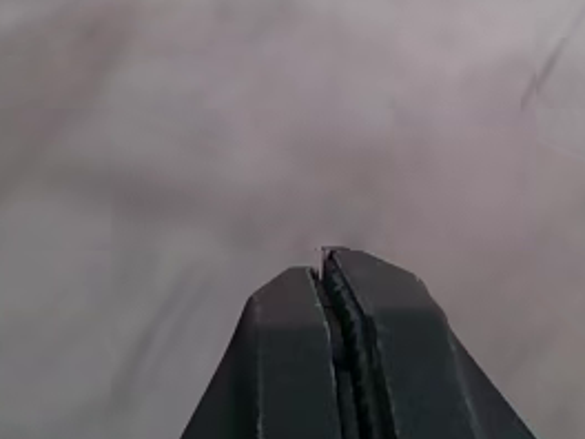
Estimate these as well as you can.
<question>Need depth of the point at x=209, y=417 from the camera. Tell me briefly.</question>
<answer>From the lens, the point at x=209, y=417 is about 7.1 centimeters away.</answer>
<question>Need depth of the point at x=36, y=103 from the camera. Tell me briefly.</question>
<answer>From the lens, the point at x=36, y=103 is about 14.6 centimeters away.</answer>
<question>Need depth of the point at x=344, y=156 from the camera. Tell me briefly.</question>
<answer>From the lens, the point at x=344, y=156 is about 13.4 centimeters away.</answer>
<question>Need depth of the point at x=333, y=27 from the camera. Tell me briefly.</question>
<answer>From the lens, the point at x=333, y=27 is about 14.5 centimeters away.</answer>
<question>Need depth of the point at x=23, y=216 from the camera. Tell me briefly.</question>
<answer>From the lens, the point at x=23, y=216 is about 13.5 centimeters away.</answer>
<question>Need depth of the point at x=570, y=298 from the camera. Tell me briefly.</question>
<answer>From the lens, the point at x=570, y=298 is about 12.1 centimeters away.</answer>
